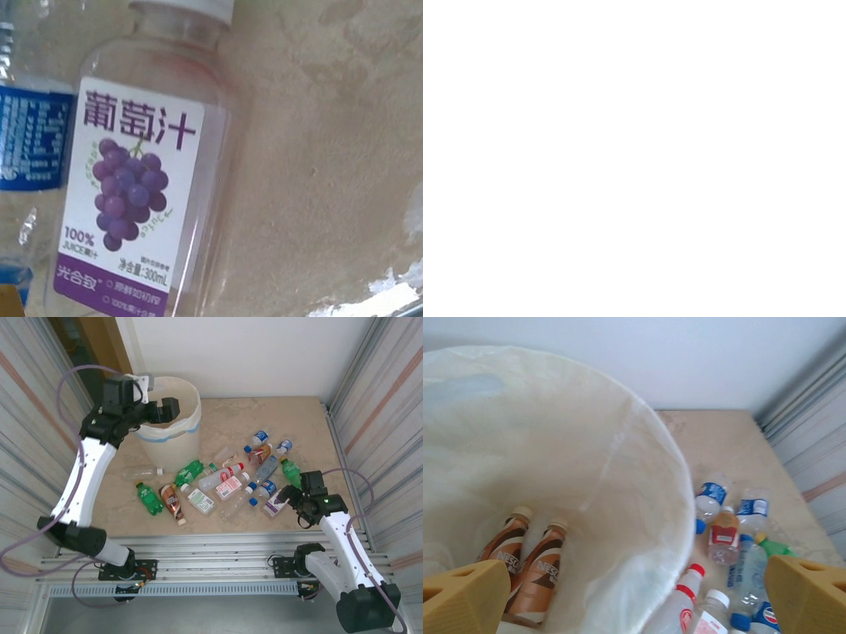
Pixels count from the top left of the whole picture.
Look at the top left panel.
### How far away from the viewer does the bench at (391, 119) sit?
0.164 m

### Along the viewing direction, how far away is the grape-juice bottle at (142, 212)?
0.159 m

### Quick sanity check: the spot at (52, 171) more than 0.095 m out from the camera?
Yes

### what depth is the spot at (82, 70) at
0.159 m

